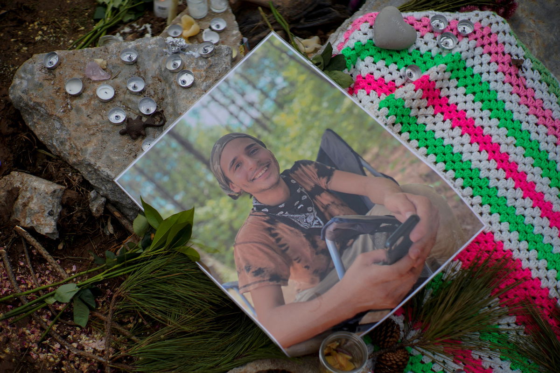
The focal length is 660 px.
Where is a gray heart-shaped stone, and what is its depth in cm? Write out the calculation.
Pixel: (392, 30)
Edges: (378, 13), (408, 47)
Size in pixels = √((408 − 378)² + (47 − 13)²) = 45 px
True size ≈ 8.7 cm
Distance from the camera = focal length × true size / size in pixels = 660 × 8.7 / 45 = 127.6 cm
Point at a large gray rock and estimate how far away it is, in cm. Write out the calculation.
Pixel: (90, 114)
Edges: (31, 129), (229, 65)
Size in pixels = √((229 − 31)² + (129 − 65)²) = 208 px
True size ≈ 41.8 cm
Distance from the camera = focal length × true size / size in pixels = 660 × 41.8 / 208 = 132.6 cm
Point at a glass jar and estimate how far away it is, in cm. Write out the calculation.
Pixel: (346, 350)
Edges: (318, 351), (367, 353)
Size in pixels = √((367 − 318)² + (353 − 351)²) = 49 px
True size ≈ 8.3 cm
Distance from the camera = focal length × true size / size in pixels = 660 × 8.3 / 49 = 111.8 cm
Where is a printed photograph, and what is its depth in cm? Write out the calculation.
Pixel: (300, 201)
Edges: (179, 120), (426, 282)
Size in pixels = √((426 − 179)² + (282 − 120)²) = 295 px
True size ≈ 53.1 cm
Distance from the camera = focal length × true size / size in pixels = 660 × 53.1 / 295 = 118.8 cm
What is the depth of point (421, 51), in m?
1.314
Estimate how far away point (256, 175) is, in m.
1.192
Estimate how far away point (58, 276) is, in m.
1.249
